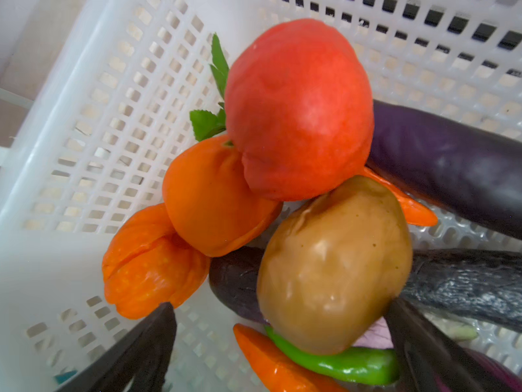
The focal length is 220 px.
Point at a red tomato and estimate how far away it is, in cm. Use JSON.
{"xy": [299, 108], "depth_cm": 7.6}
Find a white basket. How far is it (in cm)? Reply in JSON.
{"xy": [79, 136], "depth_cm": 13.2}
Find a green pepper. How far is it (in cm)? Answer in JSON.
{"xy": [344, 363], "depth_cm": 13.6}
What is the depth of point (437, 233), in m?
0.152
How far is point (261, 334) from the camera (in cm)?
16.3
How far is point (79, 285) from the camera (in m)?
0.150
